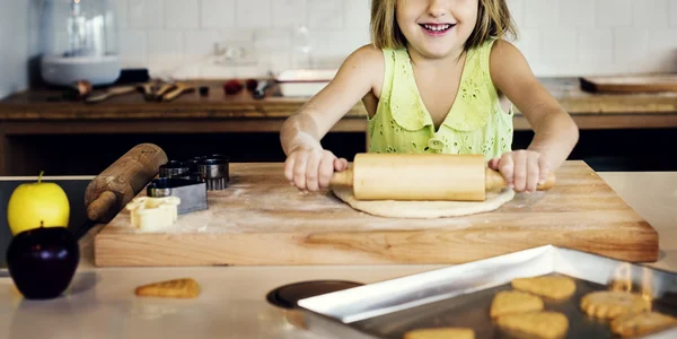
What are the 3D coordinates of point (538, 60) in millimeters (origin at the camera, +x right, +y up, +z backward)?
(767, 417, -3461)

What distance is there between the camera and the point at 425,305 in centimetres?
104

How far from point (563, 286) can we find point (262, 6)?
2.54 metres

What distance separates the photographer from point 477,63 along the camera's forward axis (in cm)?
202

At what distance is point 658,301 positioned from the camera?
104 cm

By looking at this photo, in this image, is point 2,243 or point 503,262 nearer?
point 503,262

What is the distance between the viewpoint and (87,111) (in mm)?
2844

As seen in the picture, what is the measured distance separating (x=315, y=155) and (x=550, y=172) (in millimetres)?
369

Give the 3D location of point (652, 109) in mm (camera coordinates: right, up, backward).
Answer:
(982, 189, -2824)

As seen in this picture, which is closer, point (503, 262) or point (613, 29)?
point (503, 262)

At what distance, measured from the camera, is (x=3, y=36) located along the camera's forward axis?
121 inches

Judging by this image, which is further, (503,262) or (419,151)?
(419,151)

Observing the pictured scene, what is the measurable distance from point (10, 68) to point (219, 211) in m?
2.00

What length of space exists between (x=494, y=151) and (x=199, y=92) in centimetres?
135

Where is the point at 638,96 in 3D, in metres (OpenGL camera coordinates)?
(0.94, 0.23, -2.84)

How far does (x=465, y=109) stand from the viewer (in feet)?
6.60

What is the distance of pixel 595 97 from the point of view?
284 centimetres

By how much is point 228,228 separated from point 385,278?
9.9 inches

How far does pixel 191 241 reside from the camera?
4.21 ft

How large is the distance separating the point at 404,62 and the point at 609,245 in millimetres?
859

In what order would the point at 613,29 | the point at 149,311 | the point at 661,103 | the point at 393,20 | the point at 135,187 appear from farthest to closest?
the point at 613,29, the point at 661,103, the point at 393,20, the point at 135,187, the point at 149,311

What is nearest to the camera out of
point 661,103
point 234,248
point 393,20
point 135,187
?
point 234,248

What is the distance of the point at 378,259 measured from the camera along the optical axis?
129 cm
